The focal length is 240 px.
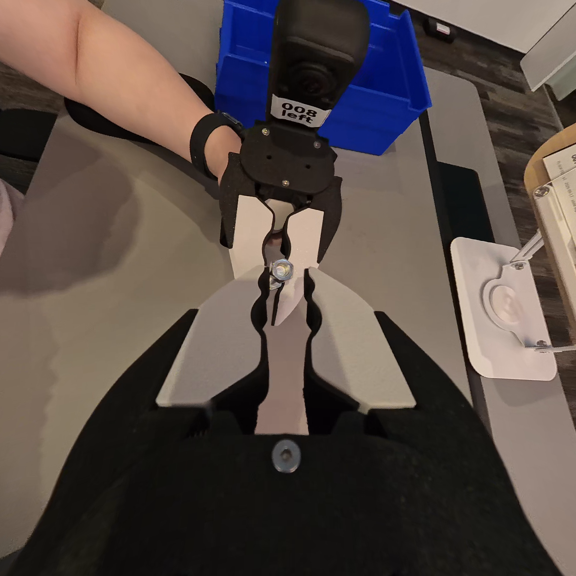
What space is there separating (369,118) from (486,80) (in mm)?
2838

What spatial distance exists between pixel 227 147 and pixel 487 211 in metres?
0.485

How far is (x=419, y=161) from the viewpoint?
451 mm

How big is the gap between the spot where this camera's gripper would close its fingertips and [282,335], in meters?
0.172

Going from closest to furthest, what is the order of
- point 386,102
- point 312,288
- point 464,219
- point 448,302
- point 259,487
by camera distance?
point 259,487
point 312,288
point 386,102
point 448,302
point 464,219

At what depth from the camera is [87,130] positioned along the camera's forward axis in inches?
12.51

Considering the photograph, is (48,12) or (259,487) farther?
(48,12)

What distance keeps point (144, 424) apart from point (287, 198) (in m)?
0.172

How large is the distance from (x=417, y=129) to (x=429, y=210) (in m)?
0.186

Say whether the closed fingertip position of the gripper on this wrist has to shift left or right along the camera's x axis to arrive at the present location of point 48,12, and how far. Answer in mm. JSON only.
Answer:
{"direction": "left", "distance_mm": 218}

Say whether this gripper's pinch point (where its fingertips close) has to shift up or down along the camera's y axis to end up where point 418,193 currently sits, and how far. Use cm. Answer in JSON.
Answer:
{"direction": "up", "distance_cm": 15.7}

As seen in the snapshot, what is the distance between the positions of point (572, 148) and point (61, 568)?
464mm

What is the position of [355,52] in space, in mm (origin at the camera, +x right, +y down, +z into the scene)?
(31, -108, 111)

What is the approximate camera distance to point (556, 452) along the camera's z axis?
0.342 m

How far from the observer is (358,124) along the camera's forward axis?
36.4cm

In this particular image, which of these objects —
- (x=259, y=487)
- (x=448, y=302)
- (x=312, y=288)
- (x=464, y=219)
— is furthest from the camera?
(x=464, y=219)

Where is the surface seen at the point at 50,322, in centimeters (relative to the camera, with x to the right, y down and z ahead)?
(-24.5, 3.6, 24.9)

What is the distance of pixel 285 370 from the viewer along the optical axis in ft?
0.951

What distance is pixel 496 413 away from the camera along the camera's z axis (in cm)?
33.8

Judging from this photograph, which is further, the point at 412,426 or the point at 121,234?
the point at 121,234

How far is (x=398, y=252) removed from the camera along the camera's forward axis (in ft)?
1.246

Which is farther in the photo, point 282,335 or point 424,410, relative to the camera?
point 282,335

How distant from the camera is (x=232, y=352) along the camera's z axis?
76 mm

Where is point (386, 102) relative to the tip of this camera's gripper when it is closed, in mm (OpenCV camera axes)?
(135, -241, 184)

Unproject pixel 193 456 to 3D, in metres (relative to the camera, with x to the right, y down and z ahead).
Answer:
(-0.019, 0.034, 0.048)

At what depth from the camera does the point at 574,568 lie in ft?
0.985

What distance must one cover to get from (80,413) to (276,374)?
195mm
